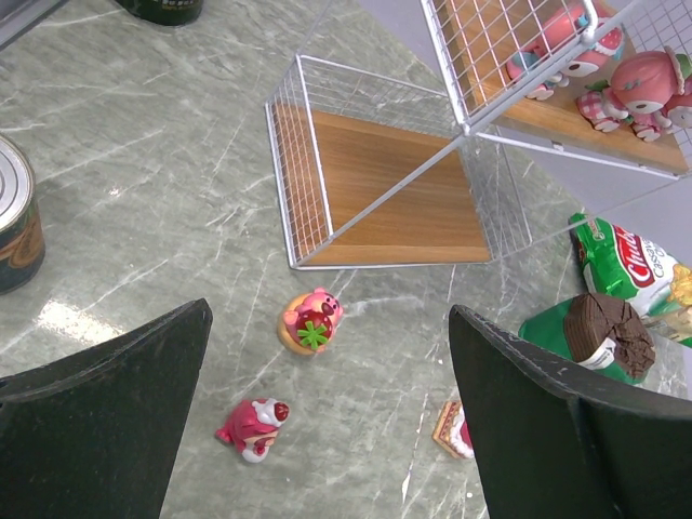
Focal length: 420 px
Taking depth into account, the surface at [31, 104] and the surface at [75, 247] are one hundred twenty-nine millimetres apart.
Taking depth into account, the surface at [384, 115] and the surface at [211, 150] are two hundred sixty-one millimetres apart.
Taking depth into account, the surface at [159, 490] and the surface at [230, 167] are three hundred sixty millimetres apart.
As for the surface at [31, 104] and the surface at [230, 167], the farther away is the surface at [230, 167].
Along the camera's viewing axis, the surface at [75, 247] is three hundred thirty-two millimetres out.
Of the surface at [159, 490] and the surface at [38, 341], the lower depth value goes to the surface at [159, 490].
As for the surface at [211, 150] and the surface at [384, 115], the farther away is the surface at [384, 115].
